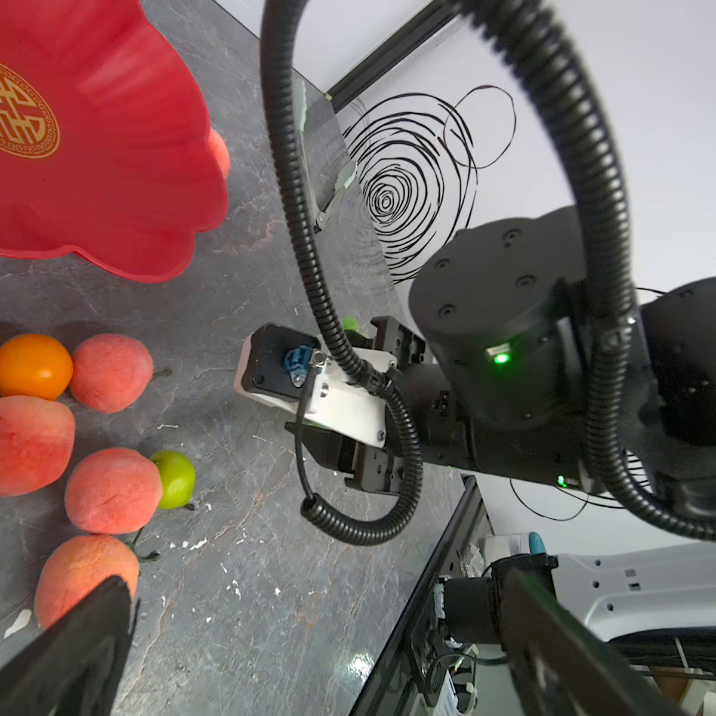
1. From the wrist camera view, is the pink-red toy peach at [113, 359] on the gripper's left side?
yep
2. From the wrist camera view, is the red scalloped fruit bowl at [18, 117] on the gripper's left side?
yep
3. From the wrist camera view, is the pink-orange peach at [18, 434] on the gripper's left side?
yep
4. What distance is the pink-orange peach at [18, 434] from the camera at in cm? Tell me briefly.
Estimated at 16.5 cm.
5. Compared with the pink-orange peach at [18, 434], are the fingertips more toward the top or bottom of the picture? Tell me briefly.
The fingertips are nearer the bottom of the picture than the pink-orange peach at [18, 434].
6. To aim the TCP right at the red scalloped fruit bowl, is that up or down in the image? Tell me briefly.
I'd say up.
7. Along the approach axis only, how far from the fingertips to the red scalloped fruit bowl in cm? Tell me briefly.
Something like 21.7 cm.
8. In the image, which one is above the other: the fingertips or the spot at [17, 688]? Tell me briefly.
The fingertips appear above the spot at [17, 688] in the image.
